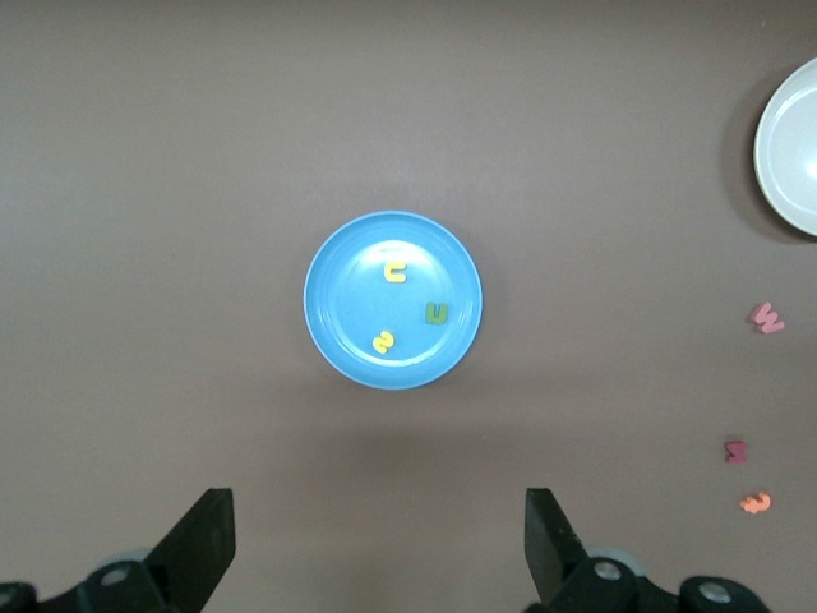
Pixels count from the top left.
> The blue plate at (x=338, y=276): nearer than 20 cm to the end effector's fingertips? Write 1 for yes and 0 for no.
0
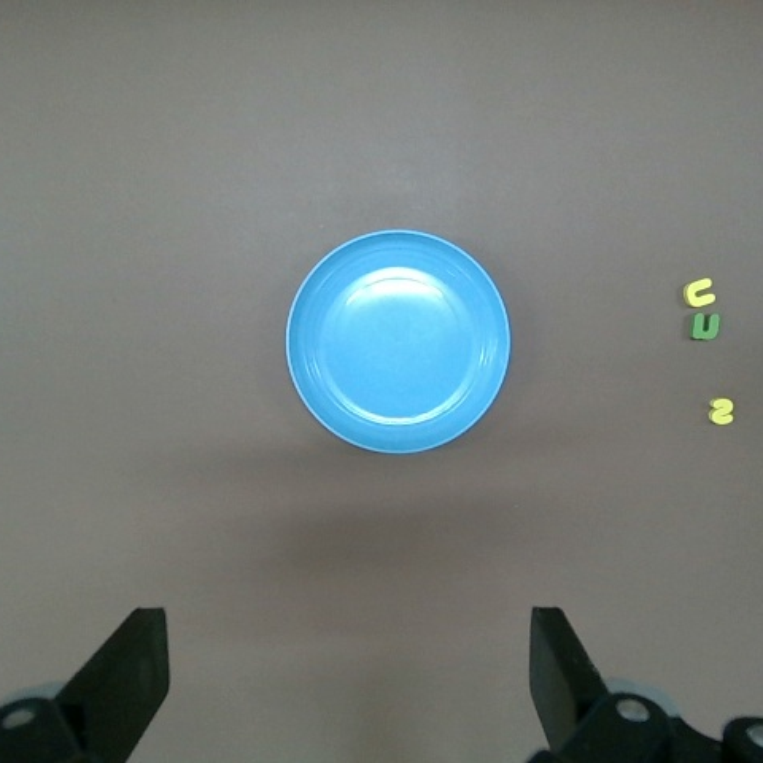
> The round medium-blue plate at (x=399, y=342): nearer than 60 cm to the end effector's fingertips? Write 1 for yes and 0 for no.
1
